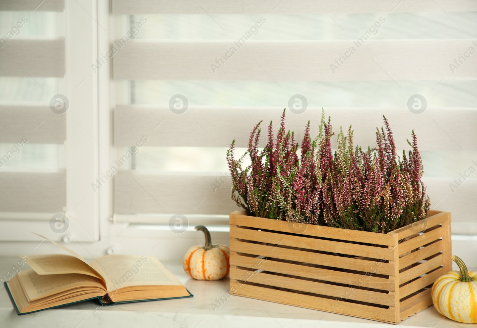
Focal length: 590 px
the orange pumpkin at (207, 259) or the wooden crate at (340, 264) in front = the wooden crate
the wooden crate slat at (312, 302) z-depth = 84.2 centimetres
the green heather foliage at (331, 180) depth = 84.5 centimetres
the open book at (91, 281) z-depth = 86.2 centimetres
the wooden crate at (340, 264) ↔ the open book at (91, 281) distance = 36.0 centimetres
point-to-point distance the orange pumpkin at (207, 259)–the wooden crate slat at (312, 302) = 19.9 centimetres
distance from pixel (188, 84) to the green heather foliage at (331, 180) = 35.5 centimetres
